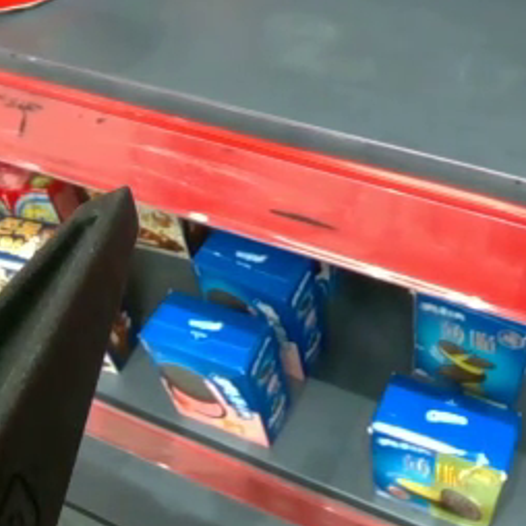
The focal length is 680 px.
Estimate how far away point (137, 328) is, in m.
0.676
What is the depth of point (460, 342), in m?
0.543
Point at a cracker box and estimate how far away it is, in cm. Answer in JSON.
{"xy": [442, 433], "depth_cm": 45.7}
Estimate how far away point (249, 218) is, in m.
0.272
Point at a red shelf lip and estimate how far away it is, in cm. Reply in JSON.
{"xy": [212, 469], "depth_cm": 61.7}
